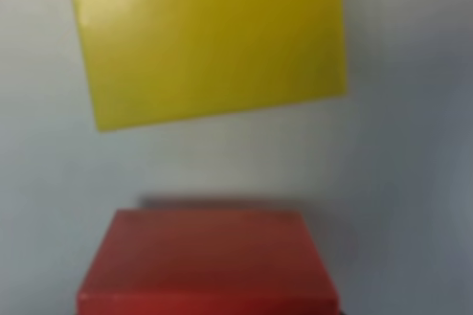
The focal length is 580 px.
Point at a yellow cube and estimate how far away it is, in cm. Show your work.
Pixel: (207, 38)
Edge pixels: (81, 46), (344, 31)
Size in pixels = √((344 - 81)² + (46 - 31)²) = 263 px
True size ≈ 4.3 cm
Distance from the camera = focal length · true size / size in pixels = 580 · 4.3 / 263 = 9.5 cm
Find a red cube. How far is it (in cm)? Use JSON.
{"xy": [207, 305], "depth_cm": 10.3}
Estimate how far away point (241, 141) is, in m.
0.13
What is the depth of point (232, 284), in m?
0.10
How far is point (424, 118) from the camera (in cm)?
12.9
